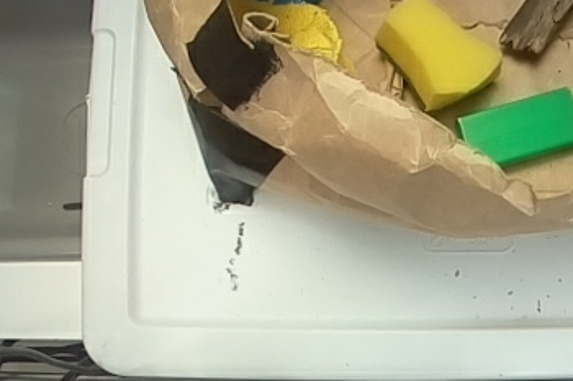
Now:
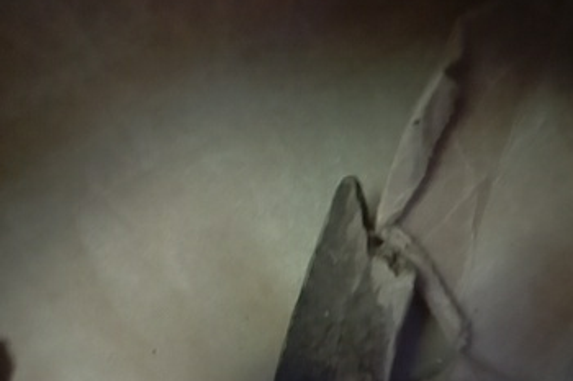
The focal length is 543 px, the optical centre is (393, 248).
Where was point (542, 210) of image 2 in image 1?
out of view
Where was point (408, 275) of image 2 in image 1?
out of view
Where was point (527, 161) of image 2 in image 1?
out of view
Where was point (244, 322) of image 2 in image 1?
out of view
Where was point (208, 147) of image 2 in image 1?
out of view
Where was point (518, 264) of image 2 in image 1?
out of view
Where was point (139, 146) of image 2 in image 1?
out of view
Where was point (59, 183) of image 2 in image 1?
out of view
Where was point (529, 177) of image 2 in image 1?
out of view
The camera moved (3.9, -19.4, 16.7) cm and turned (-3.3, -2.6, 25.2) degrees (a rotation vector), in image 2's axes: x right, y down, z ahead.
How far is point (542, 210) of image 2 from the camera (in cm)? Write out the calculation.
Match in image 1: out of view, so can't triangulate
Depth by eye ≈ 10.4 cm
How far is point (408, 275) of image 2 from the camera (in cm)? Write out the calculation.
Match in image 1: out of view, so can't triangulate
Depth by eye ≈ 9.3 cm
